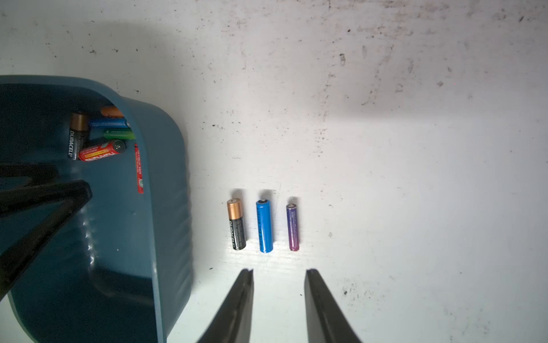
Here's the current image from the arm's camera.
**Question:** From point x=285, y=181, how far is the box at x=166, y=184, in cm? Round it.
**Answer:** approx 10 centimeters

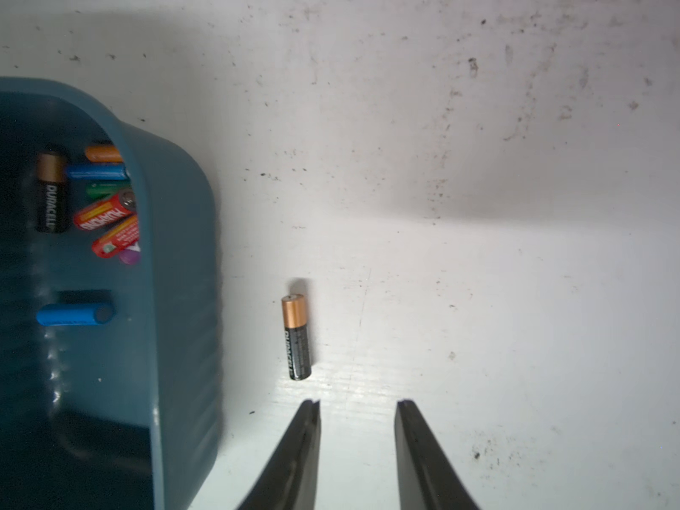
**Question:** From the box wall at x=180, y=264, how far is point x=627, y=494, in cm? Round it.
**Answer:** approx 28 centimeters

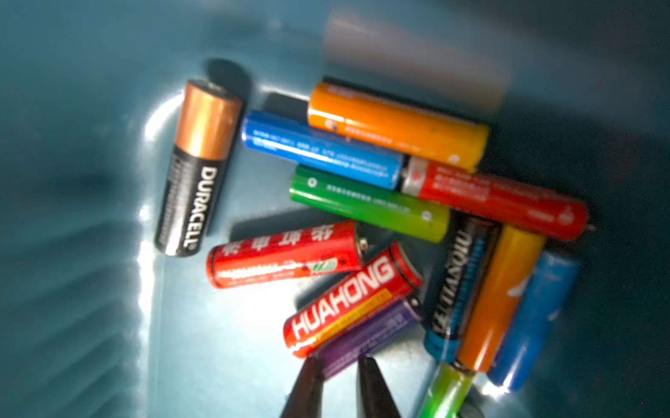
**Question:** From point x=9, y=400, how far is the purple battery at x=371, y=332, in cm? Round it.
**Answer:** approx 10 centimeters

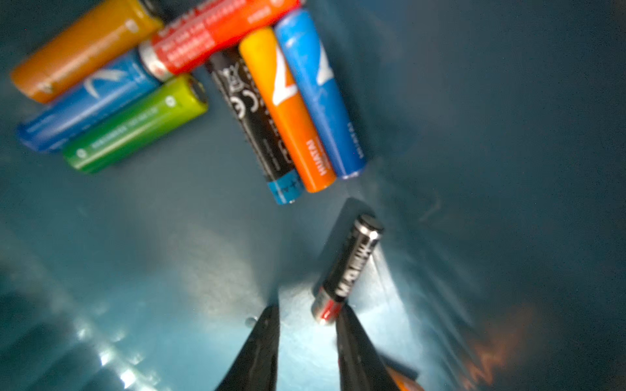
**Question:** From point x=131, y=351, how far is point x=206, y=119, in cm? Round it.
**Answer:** approx 11 centimeters

